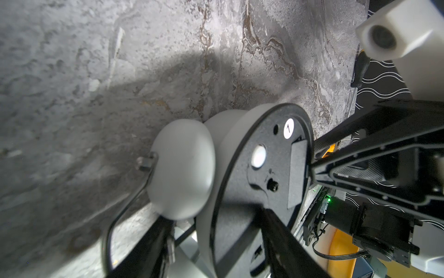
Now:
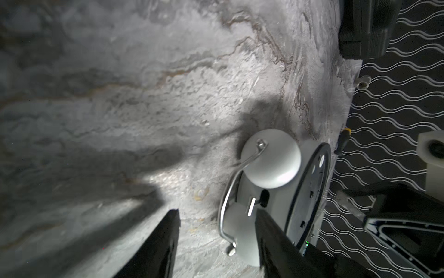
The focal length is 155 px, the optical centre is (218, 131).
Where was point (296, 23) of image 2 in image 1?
out of view
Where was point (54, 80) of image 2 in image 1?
out of view
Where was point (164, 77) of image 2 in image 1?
out of view
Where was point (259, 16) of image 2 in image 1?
out of view
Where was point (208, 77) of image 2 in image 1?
out of view
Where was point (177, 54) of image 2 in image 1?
out of view
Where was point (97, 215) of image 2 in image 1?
out of view
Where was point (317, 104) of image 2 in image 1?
[298, 33]
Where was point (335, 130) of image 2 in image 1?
[347, 57]
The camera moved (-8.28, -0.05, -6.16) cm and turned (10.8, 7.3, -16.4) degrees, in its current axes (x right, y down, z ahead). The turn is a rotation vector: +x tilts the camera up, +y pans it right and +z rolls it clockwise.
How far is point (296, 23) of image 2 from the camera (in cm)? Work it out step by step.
In image 1: out of view, so can't triangulate
Depth ≈ 17.0 cm
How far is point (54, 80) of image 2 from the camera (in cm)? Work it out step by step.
In image 1: out of view, so can't triangulate
Depth ≈ 5.8 cm
